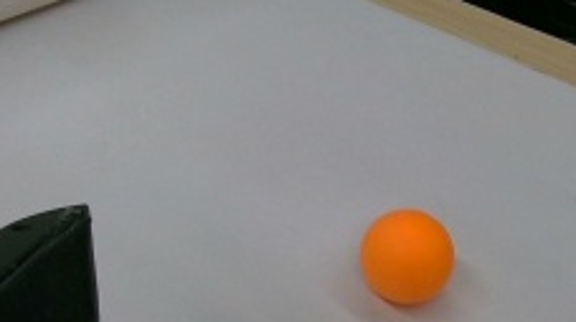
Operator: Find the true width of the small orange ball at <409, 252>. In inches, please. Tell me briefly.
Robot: Approximately 1.4 inches.
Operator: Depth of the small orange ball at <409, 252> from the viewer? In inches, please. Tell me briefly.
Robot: The depth is 8.5 inches.
